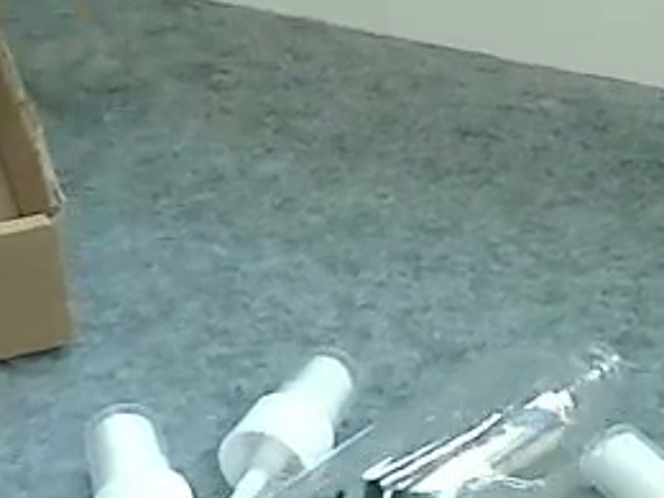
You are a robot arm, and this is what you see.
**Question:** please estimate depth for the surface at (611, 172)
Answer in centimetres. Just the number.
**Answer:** 40.0

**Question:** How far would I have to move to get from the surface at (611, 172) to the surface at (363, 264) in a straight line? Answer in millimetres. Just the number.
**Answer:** 105

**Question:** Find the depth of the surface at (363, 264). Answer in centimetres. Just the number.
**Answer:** 35.4

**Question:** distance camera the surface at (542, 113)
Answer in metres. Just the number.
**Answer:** 0.433

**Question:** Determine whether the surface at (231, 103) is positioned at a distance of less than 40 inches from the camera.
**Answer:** yep

